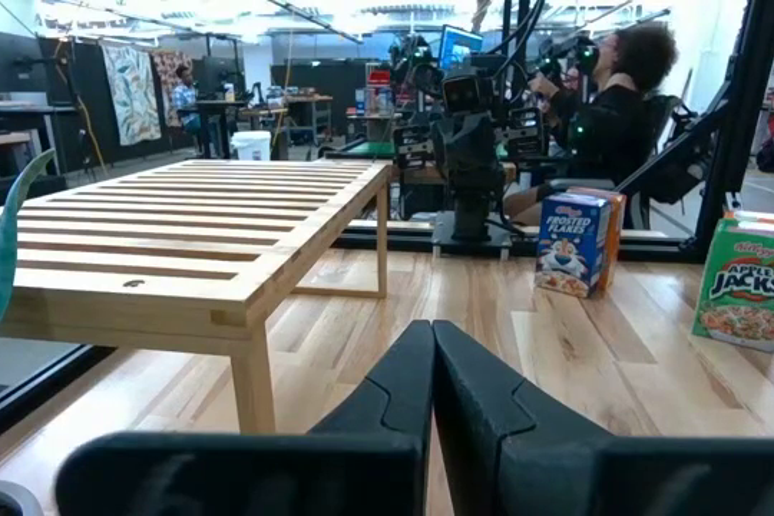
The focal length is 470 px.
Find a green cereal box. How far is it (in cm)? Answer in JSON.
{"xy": [757, 251], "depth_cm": 44.3}
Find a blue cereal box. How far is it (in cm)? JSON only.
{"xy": [576, 214], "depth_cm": 57.4}
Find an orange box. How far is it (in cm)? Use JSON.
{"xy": [617, 199], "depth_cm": 58.0}
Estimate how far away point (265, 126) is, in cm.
485.7
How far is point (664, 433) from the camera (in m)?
0.357
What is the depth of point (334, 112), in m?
4.574
